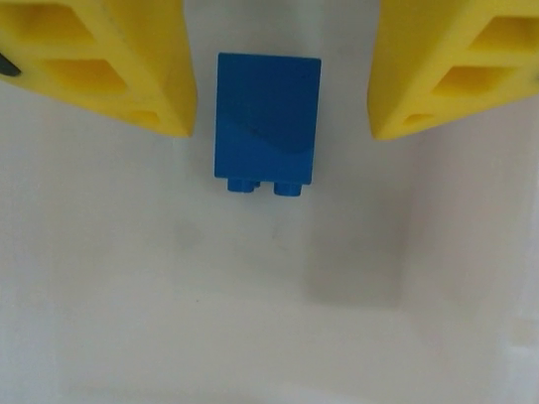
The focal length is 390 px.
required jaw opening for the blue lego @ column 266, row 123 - 31 millimeters.
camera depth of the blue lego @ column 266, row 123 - 120 millimeters.
